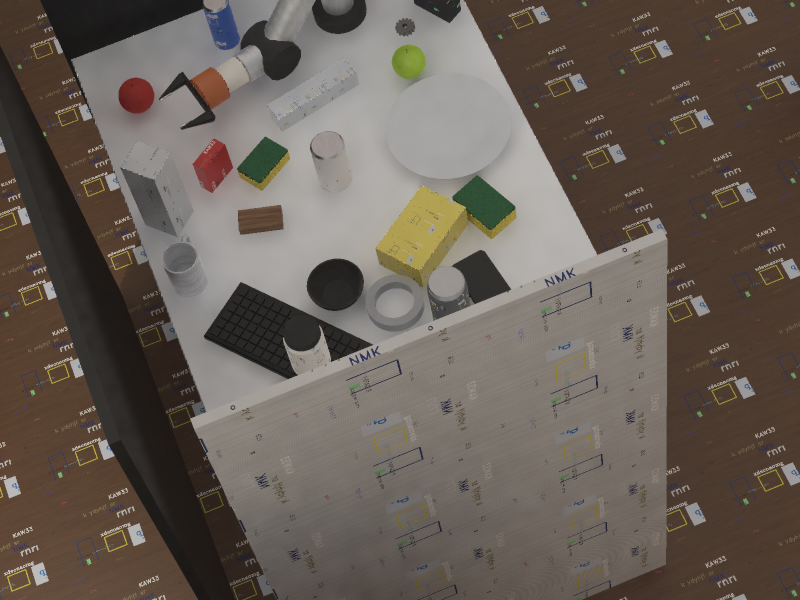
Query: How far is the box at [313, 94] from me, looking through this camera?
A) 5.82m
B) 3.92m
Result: B
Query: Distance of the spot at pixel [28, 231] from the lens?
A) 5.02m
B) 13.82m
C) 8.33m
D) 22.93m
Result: A
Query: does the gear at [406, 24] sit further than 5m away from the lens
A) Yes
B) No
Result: B
